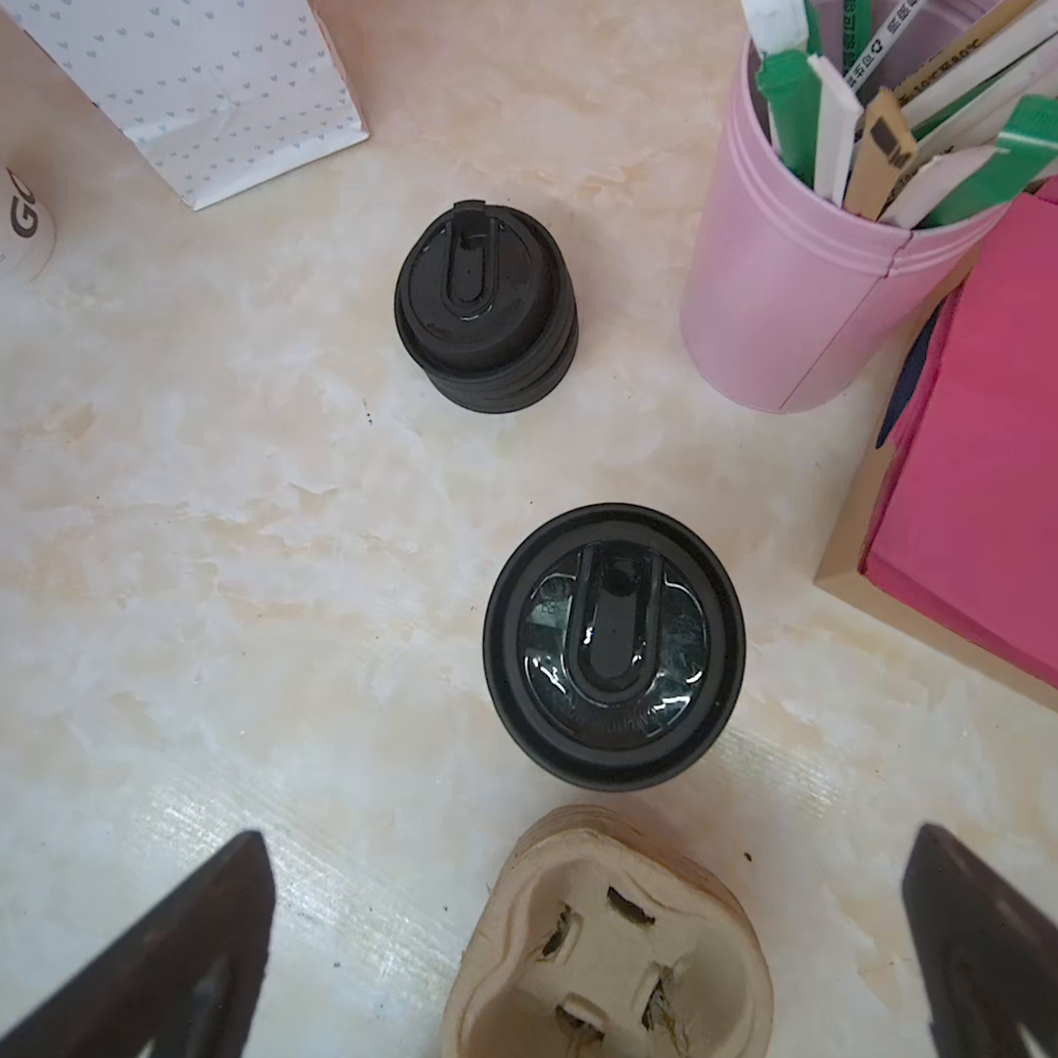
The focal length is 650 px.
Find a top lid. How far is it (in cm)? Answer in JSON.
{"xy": [476, 287], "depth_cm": 30.9}
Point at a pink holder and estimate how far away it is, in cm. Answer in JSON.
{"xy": [806, 279], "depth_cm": 24.0}
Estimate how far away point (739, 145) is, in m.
0.227
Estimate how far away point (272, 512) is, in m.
0.346
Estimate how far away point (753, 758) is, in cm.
31.9
